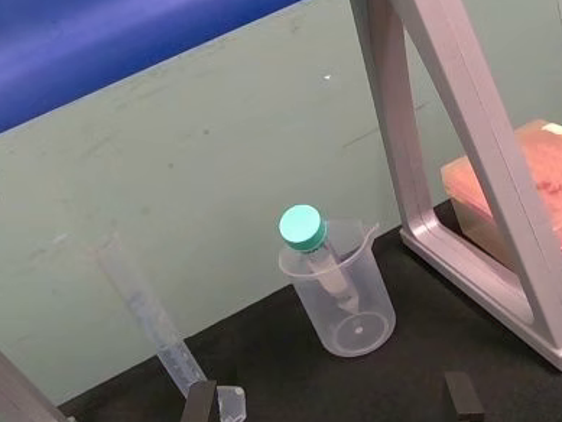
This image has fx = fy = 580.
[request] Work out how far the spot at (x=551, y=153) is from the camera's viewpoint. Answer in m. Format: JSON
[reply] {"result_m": 0.324}
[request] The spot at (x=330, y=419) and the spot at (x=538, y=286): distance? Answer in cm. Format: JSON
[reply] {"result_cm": 13.4}
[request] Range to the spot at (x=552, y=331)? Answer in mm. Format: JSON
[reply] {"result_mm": 261}
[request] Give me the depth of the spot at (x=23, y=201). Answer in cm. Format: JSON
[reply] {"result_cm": 66.9}
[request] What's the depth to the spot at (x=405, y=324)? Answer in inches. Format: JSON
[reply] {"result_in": 13.8}
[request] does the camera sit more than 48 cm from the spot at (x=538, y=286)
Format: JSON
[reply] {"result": false}
